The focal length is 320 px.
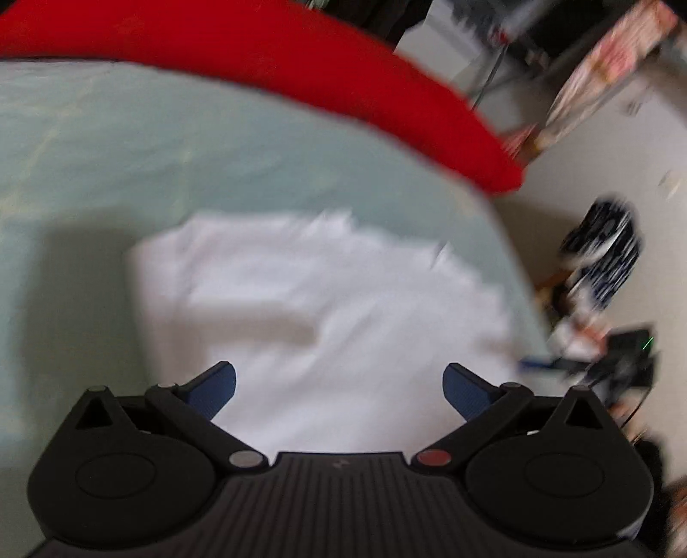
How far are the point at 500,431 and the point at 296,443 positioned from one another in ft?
0.43

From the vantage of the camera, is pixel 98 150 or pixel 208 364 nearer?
pixel 208 364

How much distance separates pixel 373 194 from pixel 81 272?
33.8cm

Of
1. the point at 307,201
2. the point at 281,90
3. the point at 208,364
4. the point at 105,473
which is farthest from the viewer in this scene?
the point at 281,90

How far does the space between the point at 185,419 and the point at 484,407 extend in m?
0.10

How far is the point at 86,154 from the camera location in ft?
0.60

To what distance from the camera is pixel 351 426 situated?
19.9 cm

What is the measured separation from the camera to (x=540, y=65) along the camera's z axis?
1.39 meters

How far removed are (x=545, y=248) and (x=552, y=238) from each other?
2.87 inches

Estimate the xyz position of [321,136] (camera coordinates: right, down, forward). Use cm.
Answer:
(-2.8, -20.9, 40.0)

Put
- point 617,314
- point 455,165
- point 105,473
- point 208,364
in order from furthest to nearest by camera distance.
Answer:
point 617,314 > point 455,165 > point 208,364 > point 105,473

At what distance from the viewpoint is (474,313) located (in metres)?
0.38

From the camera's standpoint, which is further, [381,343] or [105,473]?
[381,343]

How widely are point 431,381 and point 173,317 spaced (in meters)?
0.21

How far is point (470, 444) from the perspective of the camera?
6.5cm

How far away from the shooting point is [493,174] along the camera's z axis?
0.72m

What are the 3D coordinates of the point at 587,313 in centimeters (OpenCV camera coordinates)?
(93.9, 9.0, 96.0)

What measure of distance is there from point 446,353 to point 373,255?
120 millimetres

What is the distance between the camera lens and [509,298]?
516 mm

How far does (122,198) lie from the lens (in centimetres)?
18.9

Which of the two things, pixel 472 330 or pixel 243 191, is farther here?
pixel 472 330

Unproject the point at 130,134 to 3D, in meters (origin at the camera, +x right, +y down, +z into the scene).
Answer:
(-0.191, -0.141, 0.217)

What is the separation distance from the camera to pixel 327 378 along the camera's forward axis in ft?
0.68
